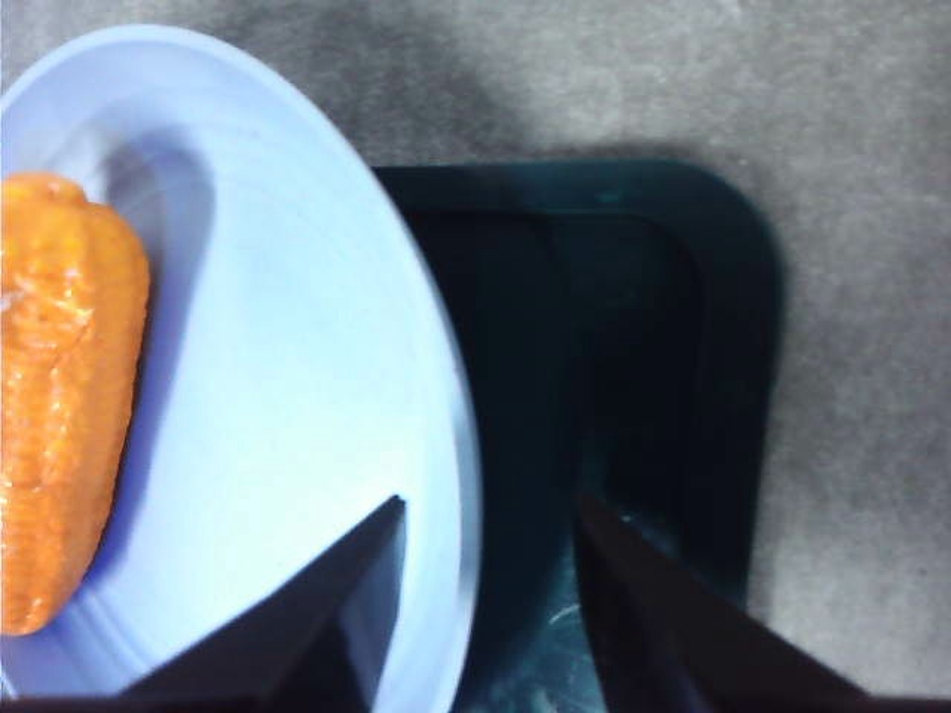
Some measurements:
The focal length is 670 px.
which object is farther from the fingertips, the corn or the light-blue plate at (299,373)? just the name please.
the corn
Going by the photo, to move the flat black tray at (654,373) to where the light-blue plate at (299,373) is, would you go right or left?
left
